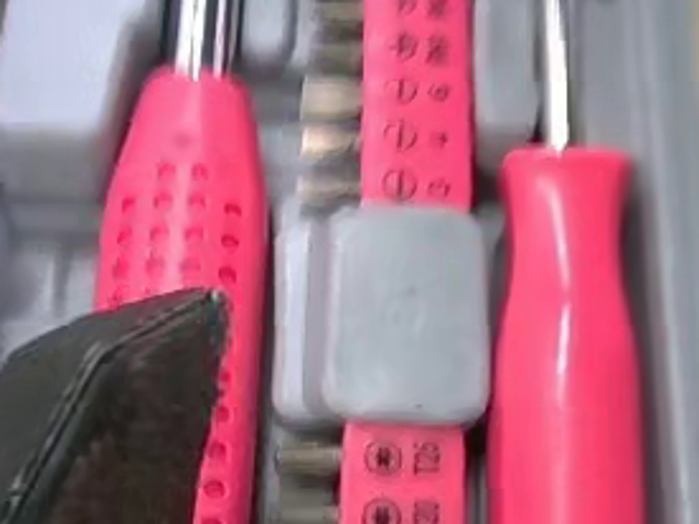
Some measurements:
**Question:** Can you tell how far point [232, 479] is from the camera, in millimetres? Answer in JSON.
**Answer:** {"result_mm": 123}

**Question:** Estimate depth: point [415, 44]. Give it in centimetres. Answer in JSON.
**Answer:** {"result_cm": 15.1}

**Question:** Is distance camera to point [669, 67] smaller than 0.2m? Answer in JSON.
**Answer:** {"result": true}

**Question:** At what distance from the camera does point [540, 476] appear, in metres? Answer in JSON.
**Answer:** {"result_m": 0.118}

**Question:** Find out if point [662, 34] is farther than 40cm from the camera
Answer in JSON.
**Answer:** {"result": false}

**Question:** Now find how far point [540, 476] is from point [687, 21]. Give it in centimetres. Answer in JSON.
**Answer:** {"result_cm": 7.8}

